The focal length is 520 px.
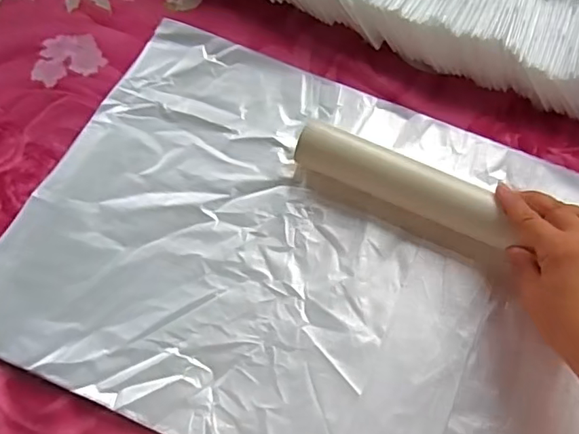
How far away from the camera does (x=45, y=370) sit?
1.254 ft

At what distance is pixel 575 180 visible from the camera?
1.359 ft

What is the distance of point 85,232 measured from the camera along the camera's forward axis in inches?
16.53

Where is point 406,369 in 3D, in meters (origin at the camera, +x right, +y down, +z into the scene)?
(0.085, 0.108, 0.370)

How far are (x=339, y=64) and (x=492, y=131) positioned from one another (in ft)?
0.50

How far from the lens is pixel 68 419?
1.232ft

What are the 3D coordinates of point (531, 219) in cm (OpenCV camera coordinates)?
(16.6, 0.2, 34.3)

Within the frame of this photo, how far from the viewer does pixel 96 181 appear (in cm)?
43.5

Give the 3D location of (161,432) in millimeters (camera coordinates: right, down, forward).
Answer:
(-83, 142, 362)

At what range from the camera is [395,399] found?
1.190ft

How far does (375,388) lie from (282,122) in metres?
0.23

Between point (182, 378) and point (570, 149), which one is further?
point (570, 149)

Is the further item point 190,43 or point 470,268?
point 190,43

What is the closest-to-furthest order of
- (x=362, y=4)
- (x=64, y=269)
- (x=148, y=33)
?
(x=64, y=269) < (x=362, y=4) < (x=148, y=33)

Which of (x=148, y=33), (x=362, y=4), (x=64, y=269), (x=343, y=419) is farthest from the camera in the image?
(x=148, y=33)

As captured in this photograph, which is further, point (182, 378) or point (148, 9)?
point (148, 9)

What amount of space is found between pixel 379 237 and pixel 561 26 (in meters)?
0.24

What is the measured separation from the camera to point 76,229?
1.376 ft

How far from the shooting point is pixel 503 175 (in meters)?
0.42

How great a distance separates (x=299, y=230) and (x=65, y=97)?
0.24 metres

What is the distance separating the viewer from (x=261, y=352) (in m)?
0.38

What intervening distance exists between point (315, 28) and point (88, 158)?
236 mm

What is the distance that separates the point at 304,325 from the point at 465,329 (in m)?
0.12
